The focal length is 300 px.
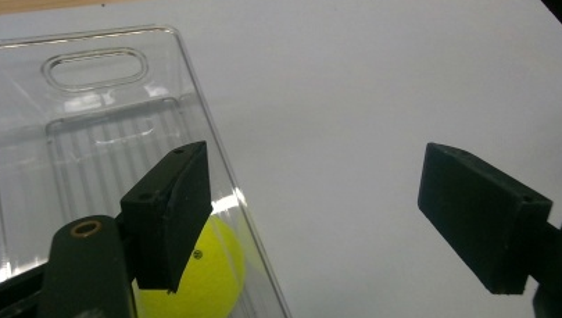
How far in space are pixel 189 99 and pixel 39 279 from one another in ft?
0.68

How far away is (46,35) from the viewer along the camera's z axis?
9.77 inches

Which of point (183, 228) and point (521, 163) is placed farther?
point (521, 163)

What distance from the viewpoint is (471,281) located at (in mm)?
248

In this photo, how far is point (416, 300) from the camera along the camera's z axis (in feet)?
0.76

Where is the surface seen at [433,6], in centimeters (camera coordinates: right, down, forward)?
(19.9, -19.9, 38.5)

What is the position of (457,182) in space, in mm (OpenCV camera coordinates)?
(50, 7, 85)

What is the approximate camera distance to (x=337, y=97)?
0.951 ft

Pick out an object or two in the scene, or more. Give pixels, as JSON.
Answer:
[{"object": "clear tray", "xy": [95, 115]}, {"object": "yellow ball", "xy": [199, 282]}]

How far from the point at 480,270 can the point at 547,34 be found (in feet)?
1.70

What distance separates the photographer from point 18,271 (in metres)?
0.18

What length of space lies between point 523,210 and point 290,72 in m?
0.24

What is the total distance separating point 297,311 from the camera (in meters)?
0.21

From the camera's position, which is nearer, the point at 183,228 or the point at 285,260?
the point at 183,228

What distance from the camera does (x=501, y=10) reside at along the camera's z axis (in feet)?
1.37

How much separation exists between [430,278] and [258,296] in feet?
0.46

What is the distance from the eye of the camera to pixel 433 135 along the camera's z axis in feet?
0.99

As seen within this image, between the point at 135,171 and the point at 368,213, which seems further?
the point at 368,213
